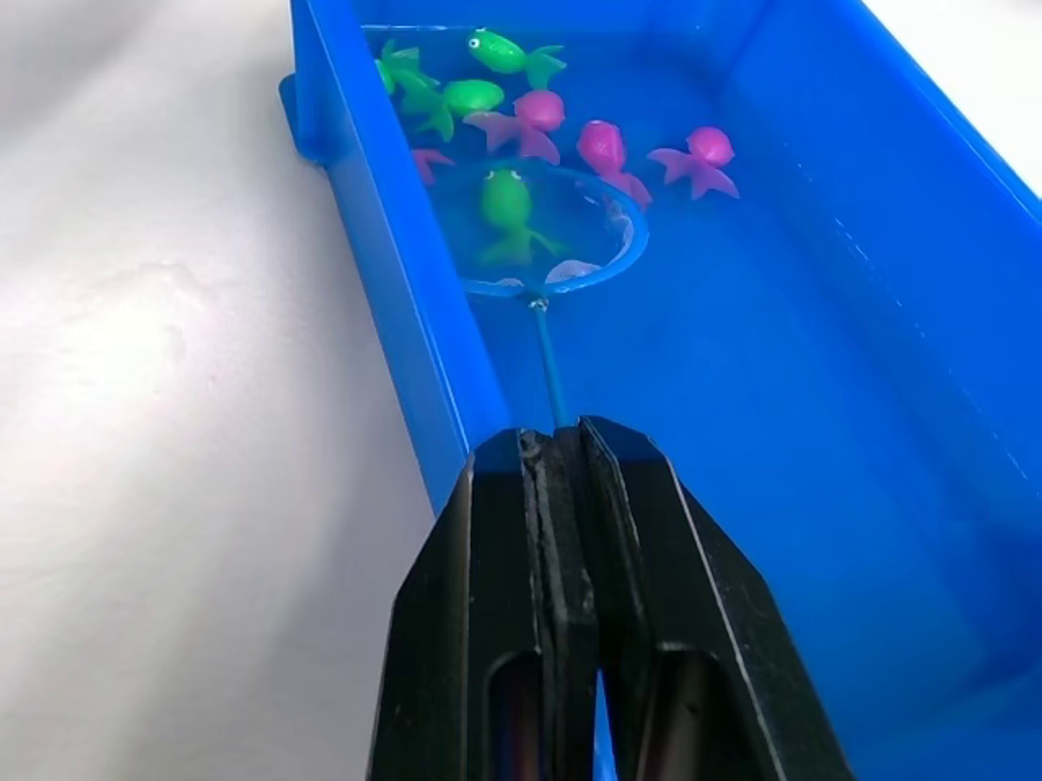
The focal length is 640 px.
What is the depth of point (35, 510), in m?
0.146
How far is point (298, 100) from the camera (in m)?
0.197
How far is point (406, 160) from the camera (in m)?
0.137
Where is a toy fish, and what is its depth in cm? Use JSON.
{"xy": [538, 106], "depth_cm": 22.2}
